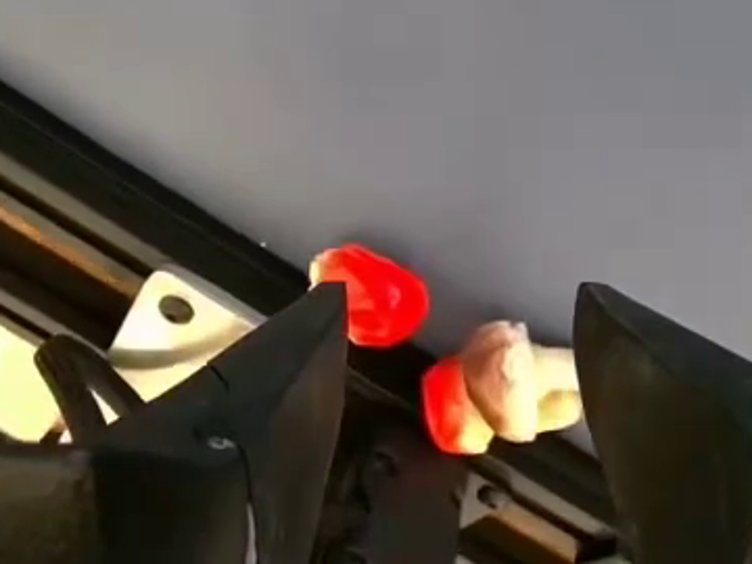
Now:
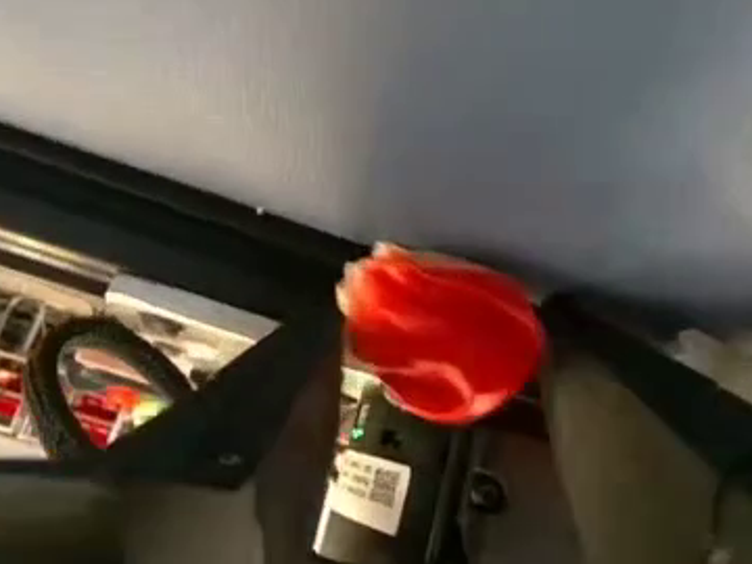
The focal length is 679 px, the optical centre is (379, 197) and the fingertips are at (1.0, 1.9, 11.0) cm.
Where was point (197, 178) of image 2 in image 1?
[213, 207]
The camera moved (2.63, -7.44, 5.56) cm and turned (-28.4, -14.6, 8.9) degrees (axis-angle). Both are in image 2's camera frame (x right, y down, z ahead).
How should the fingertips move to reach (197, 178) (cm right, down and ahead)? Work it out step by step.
In image 1: (213, 207)
Lens distortion: small
Corrected for the turn = (213, 207) rotated by (28.4, 14.6, -8.9) degrees = (359, -137)
Parallax in y = -137 - 178 = -315 px
Pixels from centre = -137 - 197 = -334 px
Depth = (focal length * move down - pixels from centre * move ahead) / parallax = (679 * (-7.44) - (-334) * 5.56) / (-315) = (-5051.76 - (-1857.04)) / (-315) = -3194.72 / (-315) = 10.1 cm
Right of the camera = (x - centre x) * depth / focal length = (197 - 379) * 10.1 / 679 = -2.7 cm
Down from the camera = (y - centre y) * depth / focal length = (178 - 197) * 10.1 / 679 = -0.3 cm
From the fingertips = (right, down, depth) - fingertips = (-2.7, -0.3, 10.1) - (1.0, 1.9, 11.0) = (-3.7, -2.2, -0.9) cm
Would the fingertips close on that exact spot? no
